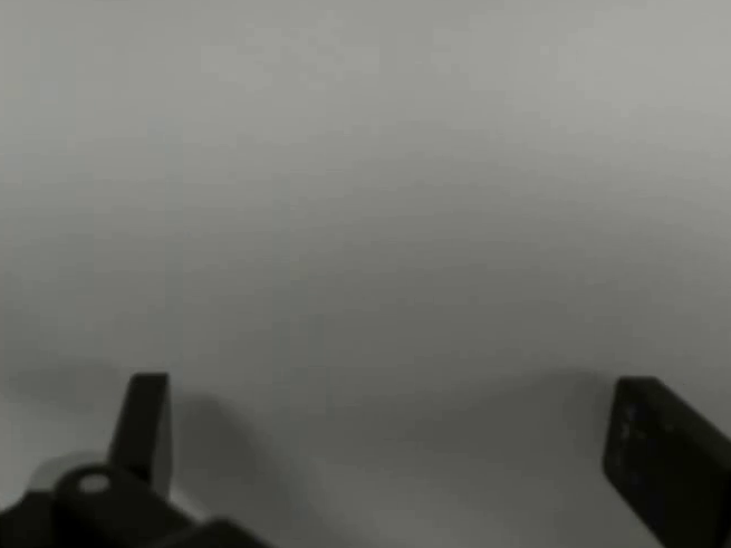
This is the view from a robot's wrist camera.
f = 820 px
How far into the scene is the surface at (448, 83), counting from the camera?
Answer:
16.8 cm
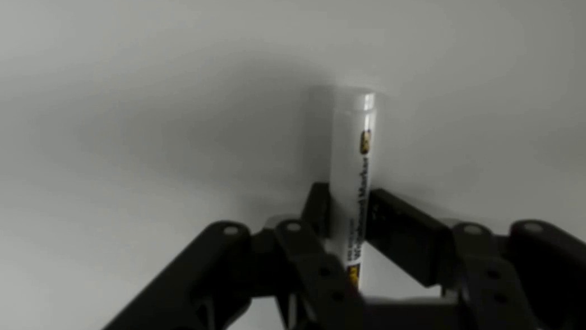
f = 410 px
How far into the scene is the surface at (322, 56), counting from the camera?
Answer:
15.1 cm
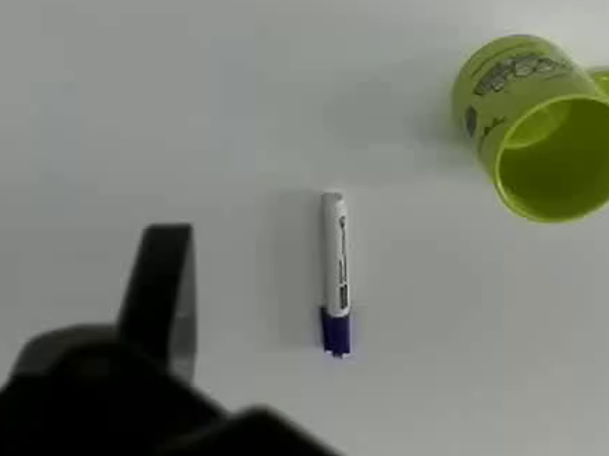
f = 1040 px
How far into the scene is the surface at (537, 407), counting from the camera?
Answer:
83.8 cm
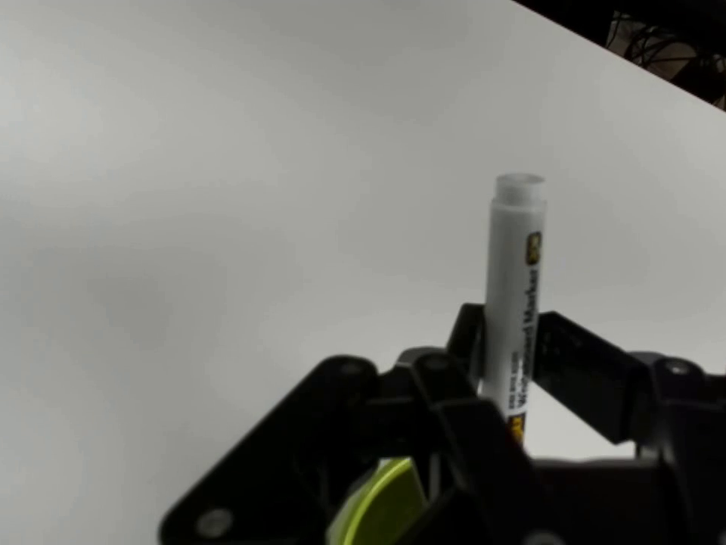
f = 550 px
How far into the scene is the surface at (719, 474), counting from the camera?
Answer:
7.8 cm
